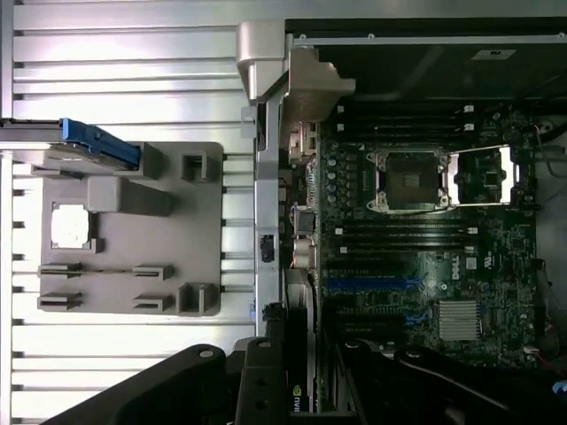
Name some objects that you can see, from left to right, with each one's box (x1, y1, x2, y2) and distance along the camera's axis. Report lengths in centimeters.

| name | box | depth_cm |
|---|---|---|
| open computer chassis | [238, 19, 566, 396] | 39.7 |
| green computer motherboard | [311, 102, 539, 367] | 39.6 |
| silver heatsink | [439, 300, 480, 341] | 38.9 |

